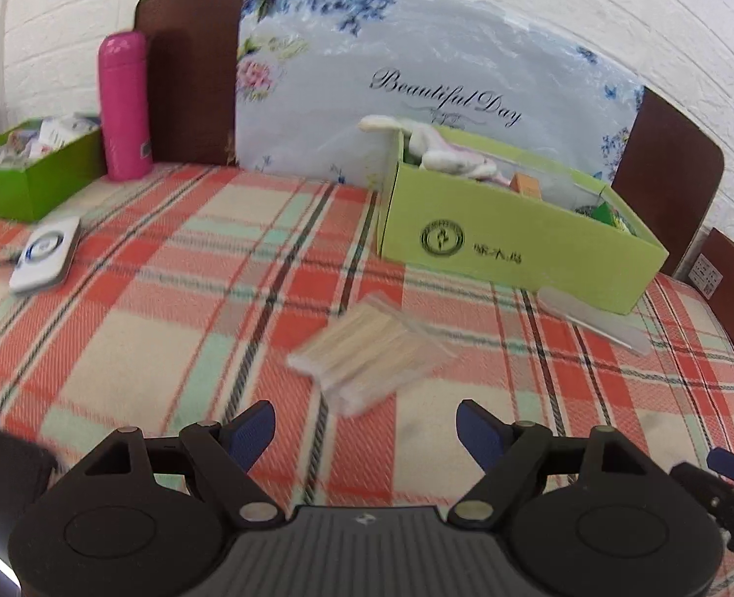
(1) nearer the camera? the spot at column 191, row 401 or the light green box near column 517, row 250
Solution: the spot at column 191, row 401
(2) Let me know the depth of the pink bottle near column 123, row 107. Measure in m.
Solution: approximately 0.317 m
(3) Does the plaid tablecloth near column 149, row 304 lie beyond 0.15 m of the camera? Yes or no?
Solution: yes
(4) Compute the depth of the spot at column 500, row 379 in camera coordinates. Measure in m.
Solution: approximately 0.232 m
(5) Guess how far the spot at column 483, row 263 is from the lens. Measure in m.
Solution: approximately 0.300 m
